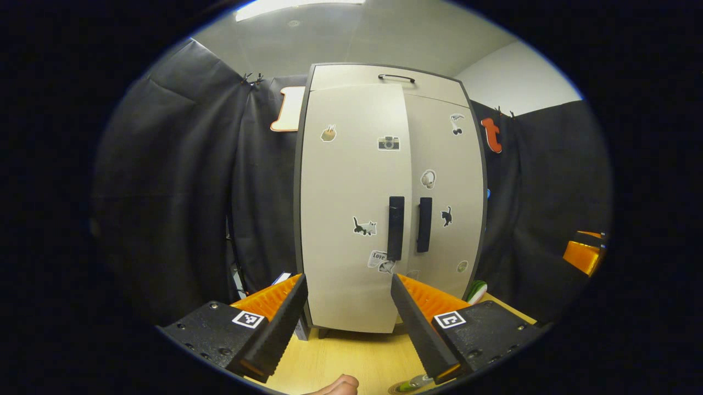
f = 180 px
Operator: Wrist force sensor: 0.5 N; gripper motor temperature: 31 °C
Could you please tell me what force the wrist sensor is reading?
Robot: The wrist force sensor is reading 0.5 N.
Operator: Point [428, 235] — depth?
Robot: 37.1 cm.
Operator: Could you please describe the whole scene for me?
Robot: A pale cabinet decorated with small stickers stands in front of dark curtains, seen through a round fisheye view. Two gripper fingers with orange inner parts and black-and-white markers reach in from the bottom. Part of a person's hand is also visible at the bottom edge, above a light wood-coloured surface.
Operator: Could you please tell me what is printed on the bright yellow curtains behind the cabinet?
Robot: The curtains behind the cabinet are actually black, not bright yellow, and look plain.
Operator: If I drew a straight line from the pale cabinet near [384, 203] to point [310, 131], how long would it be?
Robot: 26.3 cm.
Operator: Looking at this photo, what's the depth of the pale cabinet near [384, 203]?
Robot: 37.4 cm.
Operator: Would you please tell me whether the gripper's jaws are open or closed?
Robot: They are open.
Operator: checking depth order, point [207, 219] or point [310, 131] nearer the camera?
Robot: Point [310, 131].
